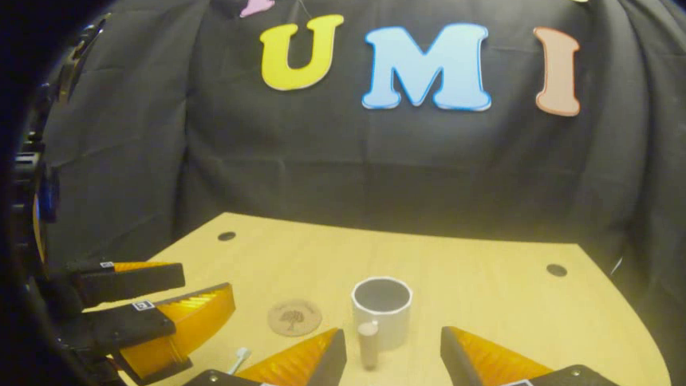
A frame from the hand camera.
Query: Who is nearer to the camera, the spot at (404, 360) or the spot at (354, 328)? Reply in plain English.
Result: The spot at (404, 360) is nearer.
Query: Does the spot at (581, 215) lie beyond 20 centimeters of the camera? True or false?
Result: True
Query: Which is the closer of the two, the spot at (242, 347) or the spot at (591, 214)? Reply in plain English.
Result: The spot at (242, 347), I think.
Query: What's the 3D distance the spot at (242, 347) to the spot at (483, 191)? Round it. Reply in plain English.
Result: Estimated: 67 centimeters.
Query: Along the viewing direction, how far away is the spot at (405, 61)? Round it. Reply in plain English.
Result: I'd estimate 62 centimeters.
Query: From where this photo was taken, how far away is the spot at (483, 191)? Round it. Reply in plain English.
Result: Close to 61 centimeters.
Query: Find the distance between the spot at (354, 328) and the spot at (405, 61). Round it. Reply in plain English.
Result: My estimate is 72 centimeters.
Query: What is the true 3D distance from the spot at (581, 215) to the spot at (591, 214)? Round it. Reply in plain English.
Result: approx 4 centimeters
